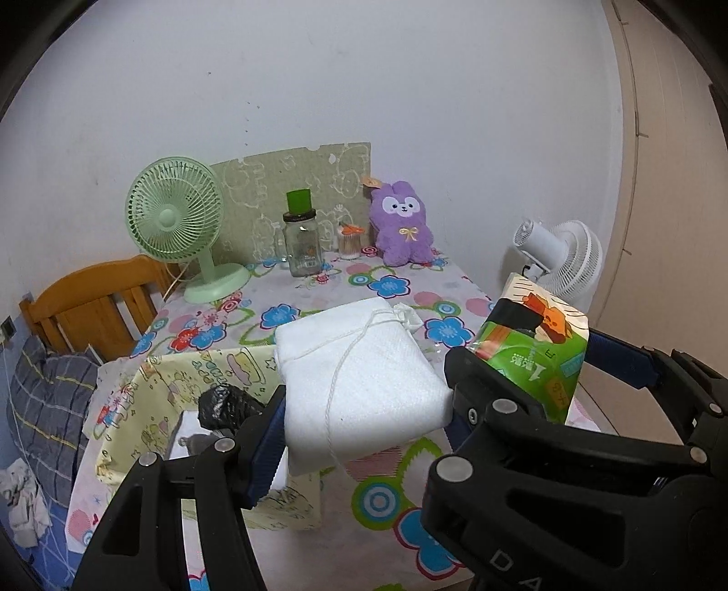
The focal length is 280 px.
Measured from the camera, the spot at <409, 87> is 20.5 in away.
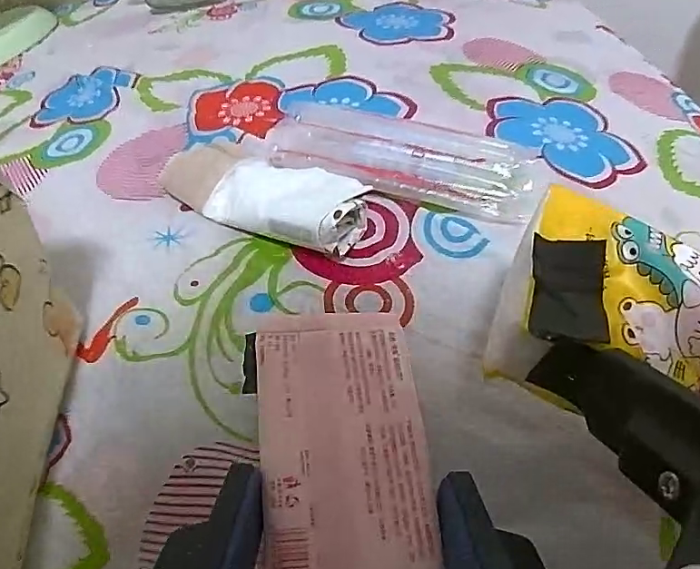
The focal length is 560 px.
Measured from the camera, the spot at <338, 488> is 4.5 in away.
